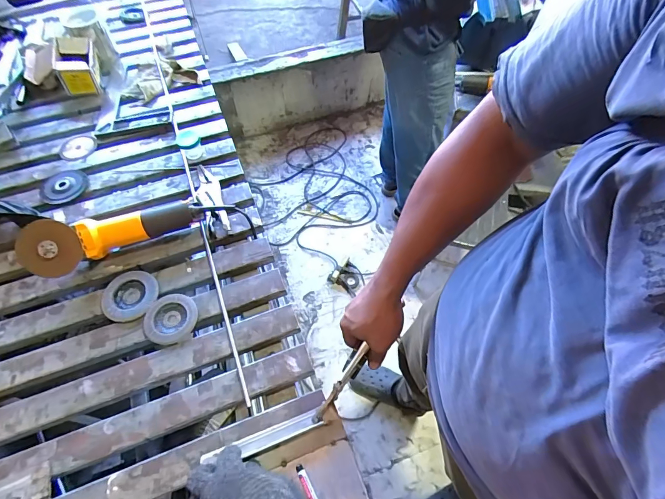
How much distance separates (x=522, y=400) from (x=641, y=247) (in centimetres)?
14.7

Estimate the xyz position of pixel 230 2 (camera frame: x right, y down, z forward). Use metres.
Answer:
(-0.661, -1.595, 2.330)

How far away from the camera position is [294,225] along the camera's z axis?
175.5 centimetres

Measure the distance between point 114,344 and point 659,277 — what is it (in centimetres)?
67.8

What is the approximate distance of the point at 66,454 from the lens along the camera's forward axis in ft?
1.668

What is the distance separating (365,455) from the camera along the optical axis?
1252mm

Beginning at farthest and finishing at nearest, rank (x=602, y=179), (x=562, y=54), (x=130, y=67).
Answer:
(x=130, y=67), (x=562, y=54), (x=602, y=179)

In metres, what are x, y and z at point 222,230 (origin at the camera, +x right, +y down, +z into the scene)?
(-0.216, -0.037, 0.706)

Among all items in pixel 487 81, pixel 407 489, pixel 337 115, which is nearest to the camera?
pixel 407 489

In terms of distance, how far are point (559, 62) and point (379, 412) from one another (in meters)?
1.259

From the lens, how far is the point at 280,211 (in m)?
1.797

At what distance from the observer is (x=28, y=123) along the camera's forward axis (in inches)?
34.74

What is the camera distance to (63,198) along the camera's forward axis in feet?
2.439

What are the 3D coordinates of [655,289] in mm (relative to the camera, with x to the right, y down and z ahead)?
(184, 23, 205)

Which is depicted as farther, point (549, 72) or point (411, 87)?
point (411, 87)

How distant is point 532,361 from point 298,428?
0.353 meters

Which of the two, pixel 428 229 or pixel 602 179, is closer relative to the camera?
pixel 602 179

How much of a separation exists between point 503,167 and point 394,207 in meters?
1.328

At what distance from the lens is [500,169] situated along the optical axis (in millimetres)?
421

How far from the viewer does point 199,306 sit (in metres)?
0.631

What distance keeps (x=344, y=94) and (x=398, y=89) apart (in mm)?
1001

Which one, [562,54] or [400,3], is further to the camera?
[400,3]

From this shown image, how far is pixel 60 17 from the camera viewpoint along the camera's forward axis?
111.7cm
